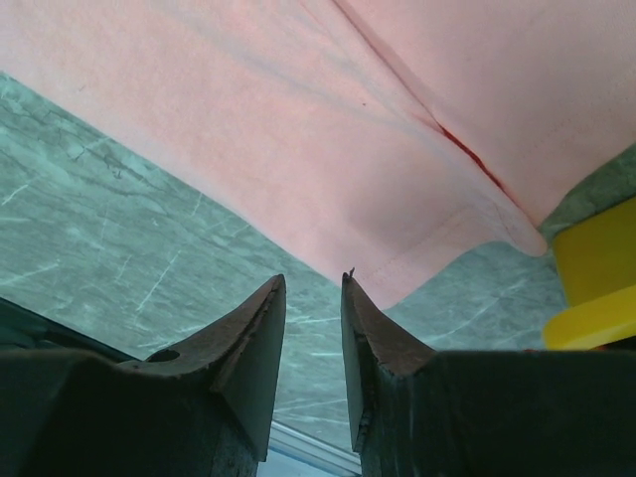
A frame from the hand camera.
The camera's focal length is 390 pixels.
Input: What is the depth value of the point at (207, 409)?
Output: roughly 57 mm
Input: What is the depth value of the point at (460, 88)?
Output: roughly 143 mm
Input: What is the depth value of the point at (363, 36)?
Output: roughly 135 mm
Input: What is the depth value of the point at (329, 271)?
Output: roughly 216 mm
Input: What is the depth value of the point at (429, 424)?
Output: roughly 35 mm
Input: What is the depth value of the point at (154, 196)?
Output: roughly 202 mm
